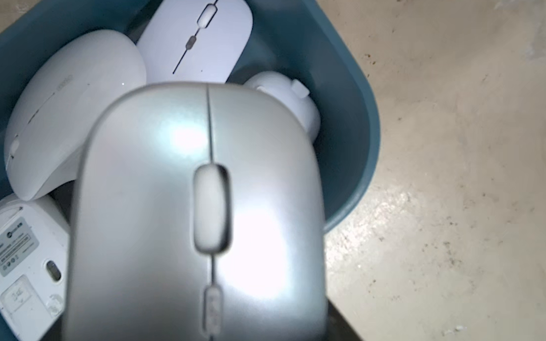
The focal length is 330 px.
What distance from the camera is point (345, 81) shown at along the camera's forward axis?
0.556ft

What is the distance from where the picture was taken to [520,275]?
0.911 feet

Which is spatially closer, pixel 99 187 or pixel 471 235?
pixel 99 187

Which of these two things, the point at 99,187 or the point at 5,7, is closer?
the point at 99,187

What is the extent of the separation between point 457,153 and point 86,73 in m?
0.239

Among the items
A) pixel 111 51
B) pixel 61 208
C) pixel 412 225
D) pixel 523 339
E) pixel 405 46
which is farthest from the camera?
pixel 523 339

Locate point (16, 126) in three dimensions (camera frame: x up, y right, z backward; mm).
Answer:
(21, -141, -159)

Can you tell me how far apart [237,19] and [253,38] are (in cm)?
2.2

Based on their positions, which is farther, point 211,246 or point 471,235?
point 471,235

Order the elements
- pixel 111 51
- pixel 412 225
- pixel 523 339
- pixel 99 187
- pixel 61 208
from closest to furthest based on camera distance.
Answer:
pixel 99 187
pixel 111 51
pixel 61 208
pixel 412 225
pixel 523 339

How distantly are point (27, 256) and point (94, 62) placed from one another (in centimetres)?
10.6

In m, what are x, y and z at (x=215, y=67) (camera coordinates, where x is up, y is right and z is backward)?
(0.054, -0.033, -0.179)

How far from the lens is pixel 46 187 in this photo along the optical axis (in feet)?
0.536

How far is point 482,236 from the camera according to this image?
0.875 feet

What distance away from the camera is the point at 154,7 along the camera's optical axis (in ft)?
0.610

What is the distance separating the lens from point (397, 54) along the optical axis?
0.232 meters

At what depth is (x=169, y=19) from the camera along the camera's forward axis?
172 millimetres

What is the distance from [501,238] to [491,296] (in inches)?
1.47

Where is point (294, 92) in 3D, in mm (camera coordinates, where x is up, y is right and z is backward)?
(44, 11, -198)

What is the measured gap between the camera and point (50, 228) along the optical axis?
17.1cm

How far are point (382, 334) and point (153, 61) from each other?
22.5cm

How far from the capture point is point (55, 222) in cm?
17.3

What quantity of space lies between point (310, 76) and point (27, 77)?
161mm
